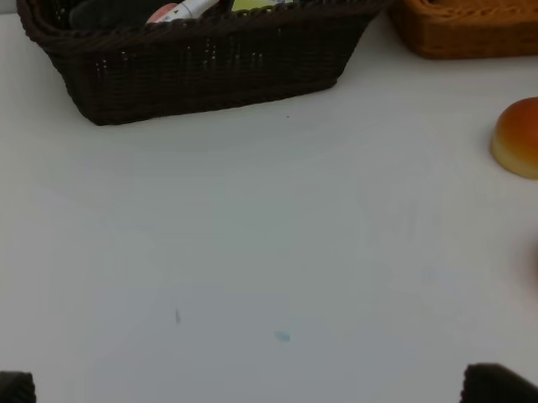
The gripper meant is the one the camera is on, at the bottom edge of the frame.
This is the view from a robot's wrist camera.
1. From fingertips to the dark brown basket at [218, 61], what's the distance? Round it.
around 42 cm
